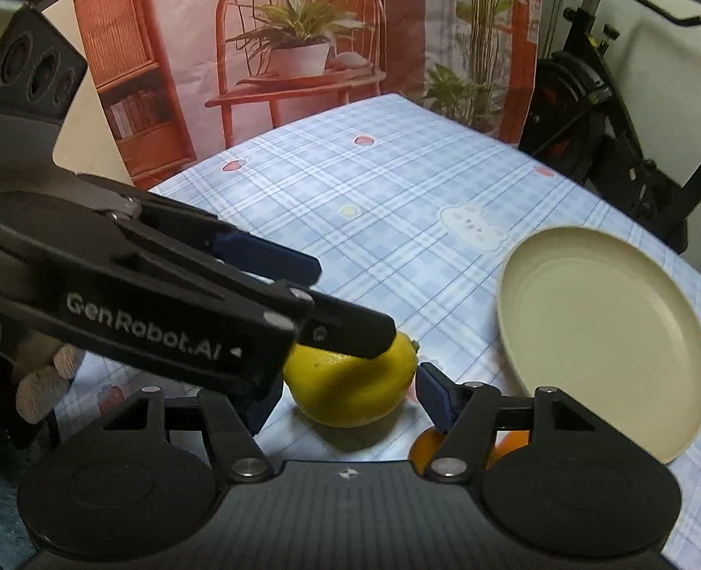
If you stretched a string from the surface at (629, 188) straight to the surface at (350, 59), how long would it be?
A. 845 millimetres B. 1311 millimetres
A
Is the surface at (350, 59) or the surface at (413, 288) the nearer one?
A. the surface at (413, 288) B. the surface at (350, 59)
A
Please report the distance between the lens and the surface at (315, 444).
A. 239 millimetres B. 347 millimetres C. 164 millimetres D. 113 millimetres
C
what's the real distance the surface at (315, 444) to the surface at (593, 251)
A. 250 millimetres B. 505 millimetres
A
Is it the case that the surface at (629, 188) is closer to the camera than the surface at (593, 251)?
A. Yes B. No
B
